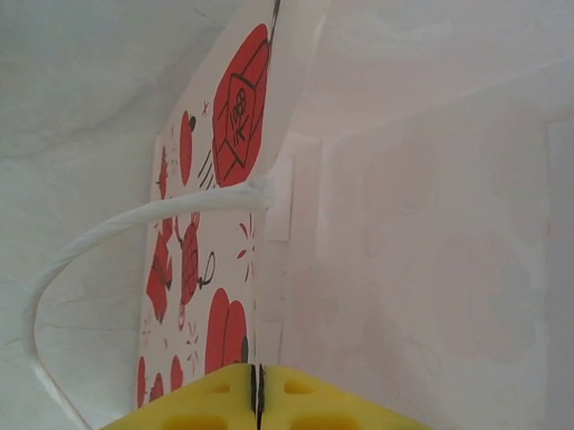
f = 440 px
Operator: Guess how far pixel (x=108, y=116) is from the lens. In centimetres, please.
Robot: 31.1 centimetres
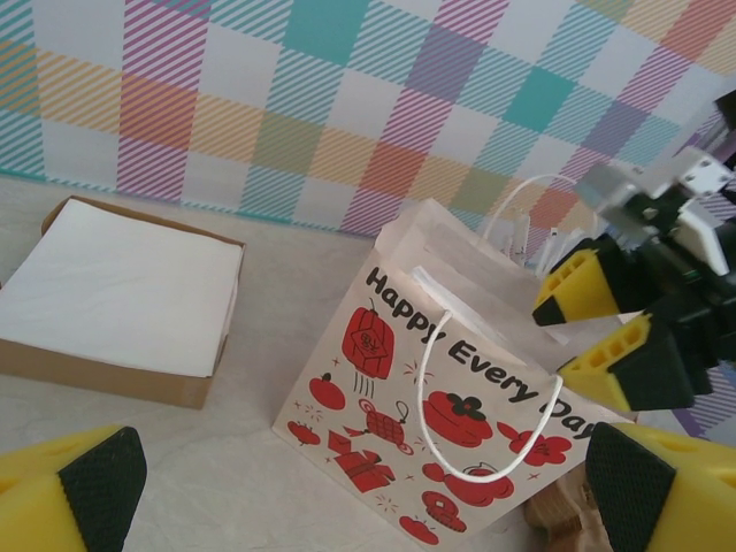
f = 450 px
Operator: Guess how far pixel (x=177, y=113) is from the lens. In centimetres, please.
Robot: 59.3 centimetres
